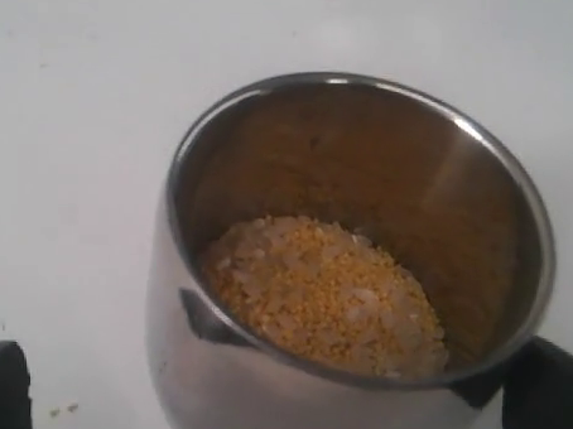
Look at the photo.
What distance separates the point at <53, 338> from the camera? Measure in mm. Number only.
161
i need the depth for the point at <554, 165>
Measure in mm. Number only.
231
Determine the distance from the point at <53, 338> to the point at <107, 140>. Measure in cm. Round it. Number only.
8
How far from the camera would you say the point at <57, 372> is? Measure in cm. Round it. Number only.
16
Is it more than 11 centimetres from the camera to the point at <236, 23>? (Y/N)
Y
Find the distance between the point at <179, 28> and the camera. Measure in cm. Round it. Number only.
25
